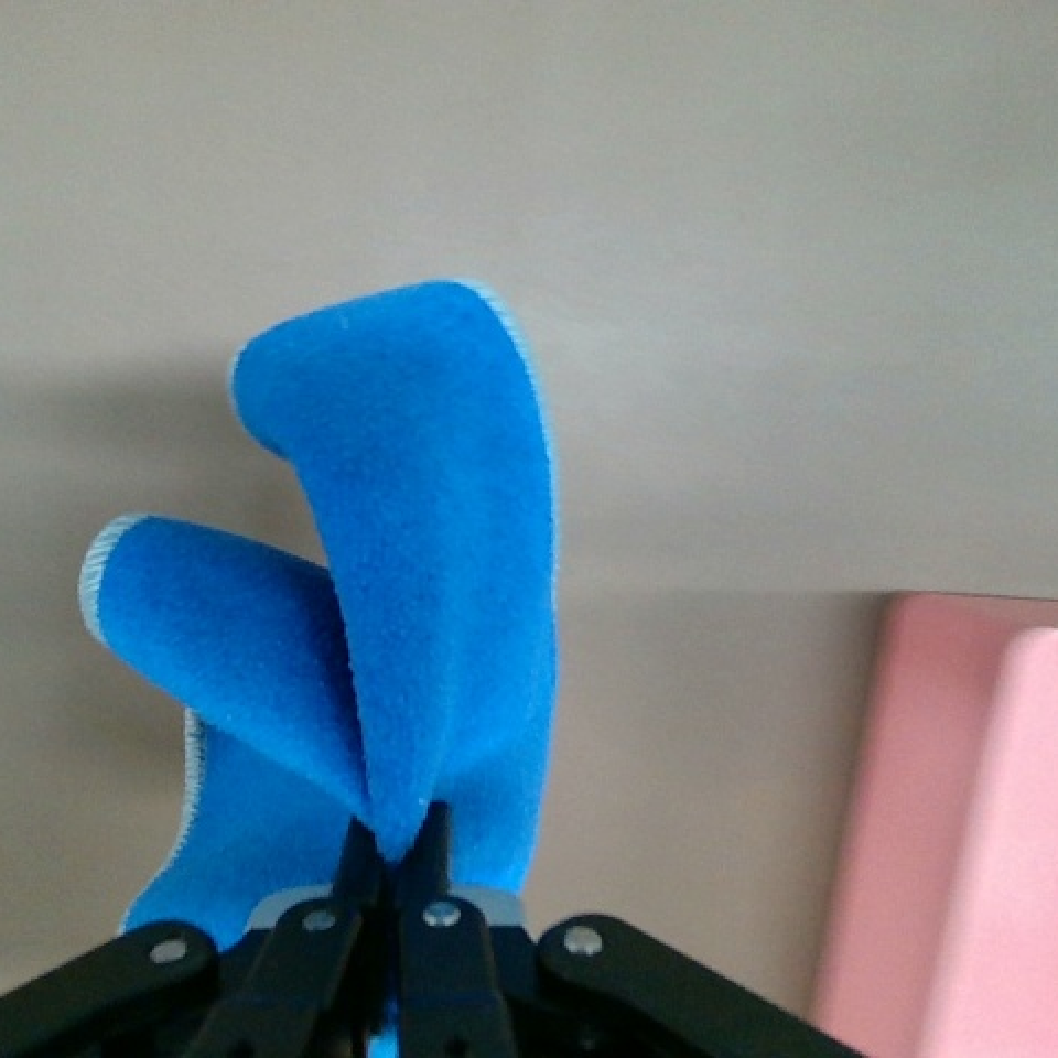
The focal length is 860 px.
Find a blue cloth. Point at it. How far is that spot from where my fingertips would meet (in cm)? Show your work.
Where the fingertips would meet: at (403, 843), depth ~ 16.4 cm
Blue cloth: at (373, 688), depth ~ 15.1 cm
Forward = object depth - fingertip depth = 15.1 - 16.4 = -1.3 cm
Right of the fingertips ~ -0.4 cm
Down from the fingertips ~ -3.2 cm
Distance = sqrt(forward**2 + right**2 + down**2) = sqrt((-1.3)**2 + (-0.4)**2 + (-3.2)**2) = 3.5 cm
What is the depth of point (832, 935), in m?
0.469
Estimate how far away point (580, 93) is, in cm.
38.8
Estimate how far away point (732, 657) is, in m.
0.448
